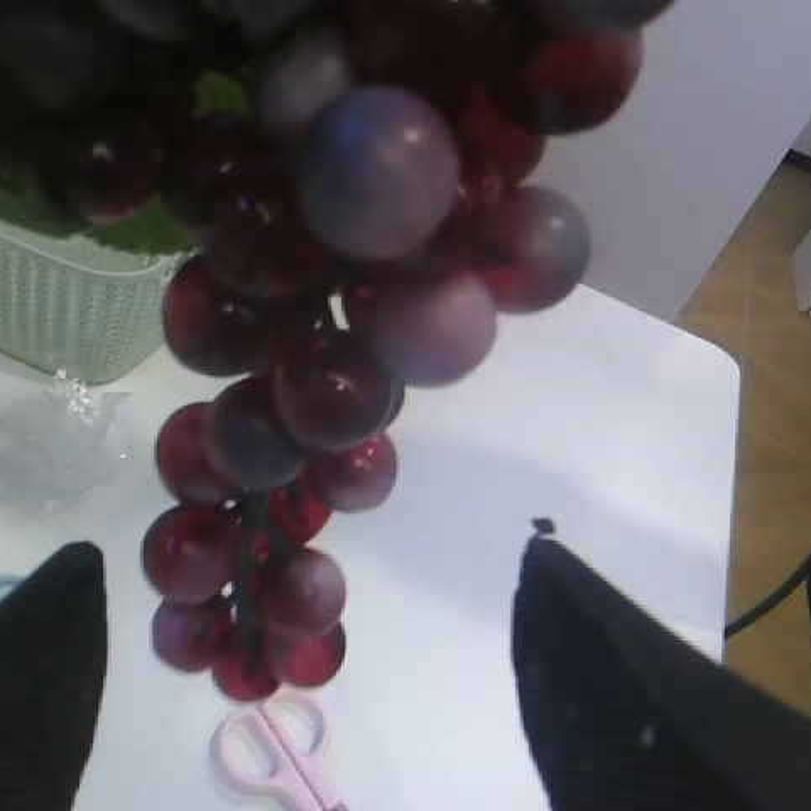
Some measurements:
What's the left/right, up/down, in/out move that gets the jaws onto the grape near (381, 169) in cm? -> 0.7cm to the right, 6.1cm up and 0.4cm back.
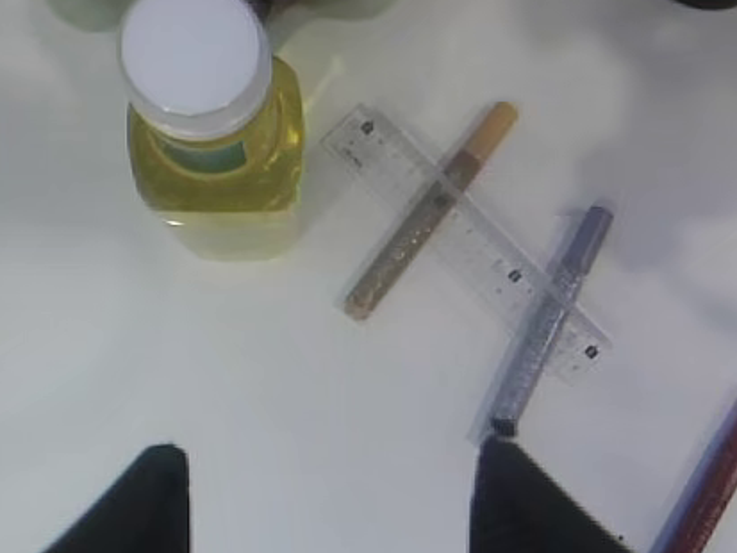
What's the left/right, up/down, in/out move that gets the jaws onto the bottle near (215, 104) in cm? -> 3.0cm to the left, 3.1cm up and 12.9cm forward.
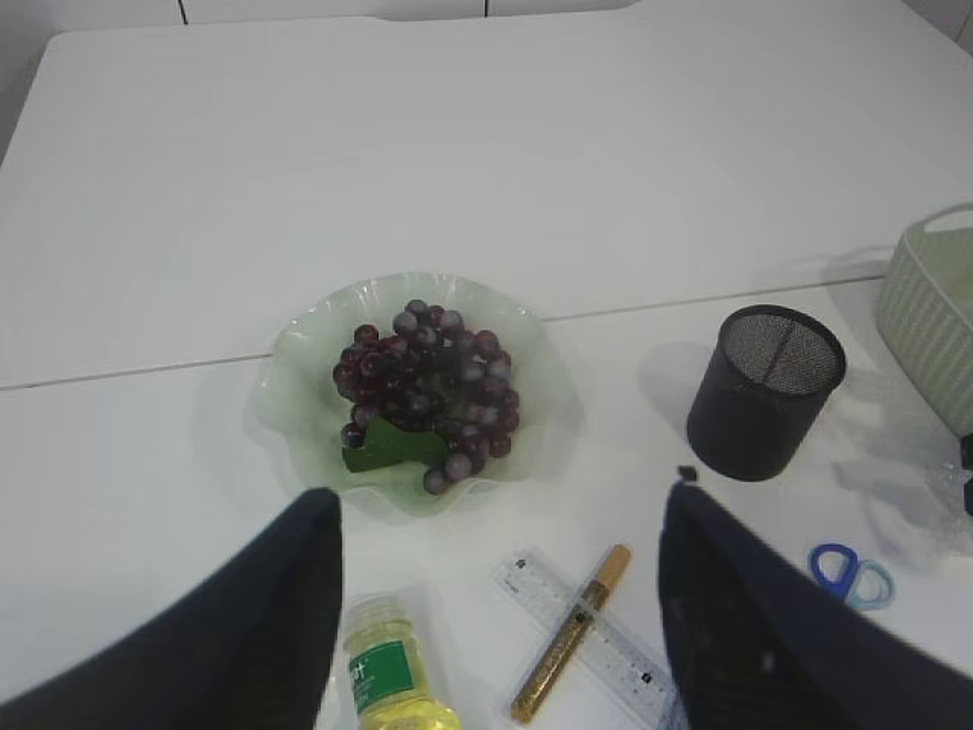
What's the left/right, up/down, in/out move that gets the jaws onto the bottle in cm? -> 5.6cm to the left, 24.1cm down and 20.6cm forward.
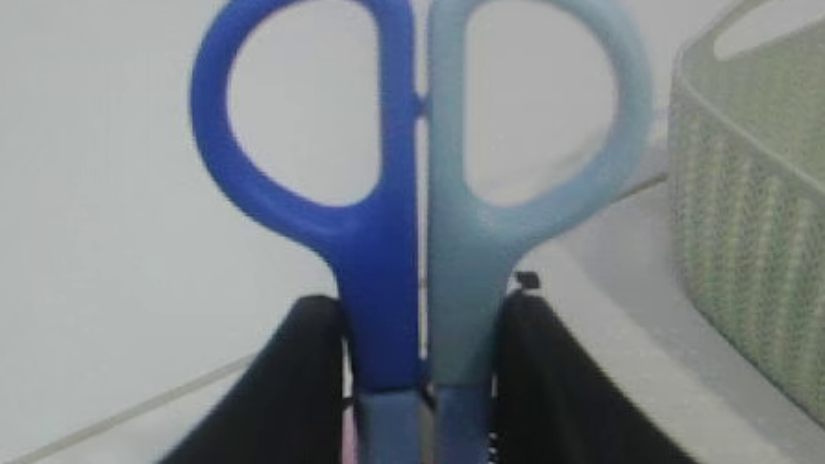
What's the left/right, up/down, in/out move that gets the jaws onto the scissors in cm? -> 0.7cm to the left, 2.0cm up and 0.5cm back.
